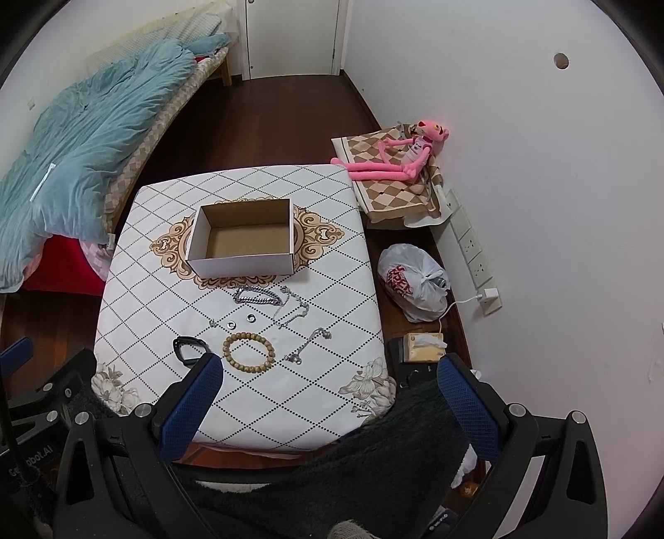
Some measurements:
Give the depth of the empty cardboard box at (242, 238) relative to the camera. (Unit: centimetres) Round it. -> roughly 48 cm
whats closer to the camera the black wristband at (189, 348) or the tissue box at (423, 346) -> the black wristband
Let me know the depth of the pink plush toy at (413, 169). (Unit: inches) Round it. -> roughly 31 in
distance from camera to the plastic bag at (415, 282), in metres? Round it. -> roughly 0.78 m
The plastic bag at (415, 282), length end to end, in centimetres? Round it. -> roughly 32 cm
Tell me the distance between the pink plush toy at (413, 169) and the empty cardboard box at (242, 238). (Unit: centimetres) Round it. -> roughly 63 cm
